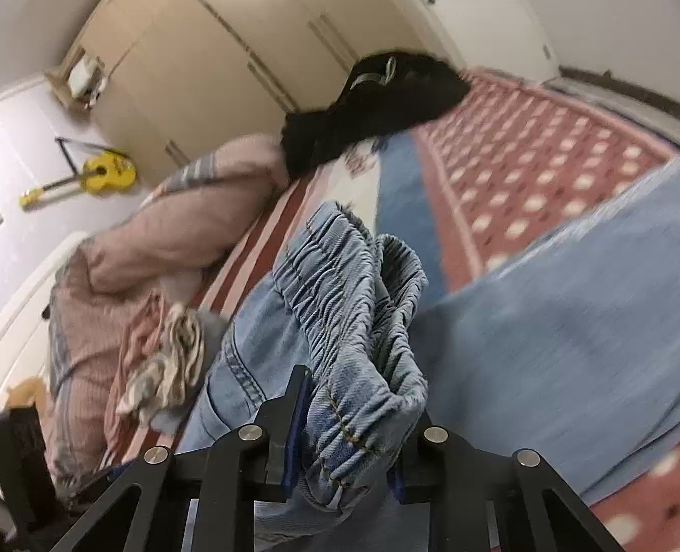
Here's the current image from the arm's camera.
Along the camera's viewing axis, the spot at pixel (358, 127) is 30 inches out.
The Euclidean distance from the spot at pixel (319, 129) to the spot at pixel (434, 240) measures 28 inches.
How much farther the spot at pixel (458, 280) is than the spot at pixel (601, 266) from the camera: 5 inches.
